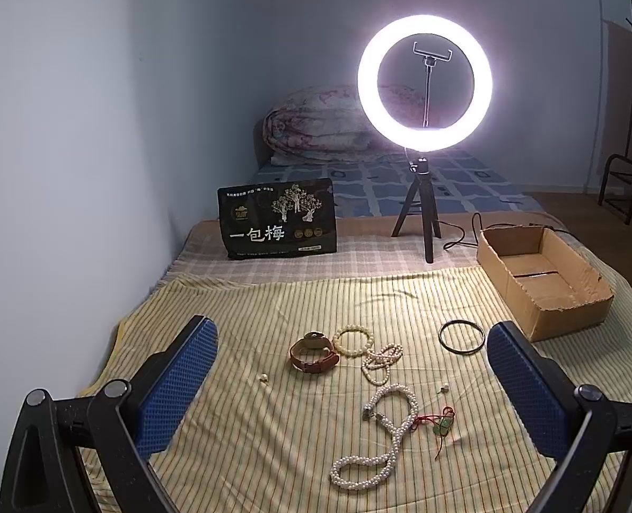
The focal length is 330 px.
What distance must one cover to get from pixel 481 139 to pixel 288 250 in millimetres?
1619

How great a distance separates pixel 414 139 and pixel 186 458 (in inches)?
24.17

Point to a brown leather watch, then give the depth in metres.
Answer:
(314, 353), 0.441 metres

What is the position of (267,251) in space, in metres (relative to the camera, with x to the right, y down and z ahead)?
(-0.099, -0.010, 0.664)

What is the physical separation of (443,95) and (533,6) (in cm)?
171.8

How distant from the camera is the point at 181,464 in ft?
0.953

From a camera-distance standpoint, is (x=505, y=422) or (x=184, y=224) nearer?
(x=505, y=422)

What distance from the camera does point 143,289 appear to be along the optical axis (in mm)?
561

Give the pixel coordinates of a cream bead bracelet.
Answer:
[353,342]

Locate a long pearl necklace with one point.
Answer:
[396,441]

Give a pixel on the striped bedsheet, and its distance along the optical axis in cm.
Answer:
(252,477), 28.3 cm

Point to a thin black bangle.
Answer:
(461, 336)

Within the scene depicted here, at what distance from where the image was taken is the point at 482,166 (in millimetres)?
1271

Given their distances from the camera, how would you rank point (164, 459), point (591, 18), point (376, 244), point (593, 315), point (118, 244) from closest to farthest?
1. point (164, 459)
2. point (593, 315)
3. point (118, 244)
4. point (376, 244)
5. point (591, 18)

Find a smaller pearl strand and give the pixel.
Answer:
(382, 360)

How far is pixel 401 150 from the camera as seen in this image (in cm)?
130.8

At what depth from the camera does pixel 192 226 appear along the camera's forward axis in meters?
0.783

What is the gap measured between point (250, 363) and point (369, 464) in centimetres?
21.2

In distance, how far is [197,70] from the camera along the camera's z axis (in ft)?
2.395

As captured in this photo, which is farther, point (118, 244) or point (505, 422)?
point (118, 244)

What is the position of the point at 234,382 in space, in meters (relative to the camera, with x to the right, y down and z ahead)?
(-0.108, 0.166, 0.397)

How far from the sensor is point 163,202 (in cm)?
63.8

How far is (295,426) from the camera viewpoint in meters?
0.340
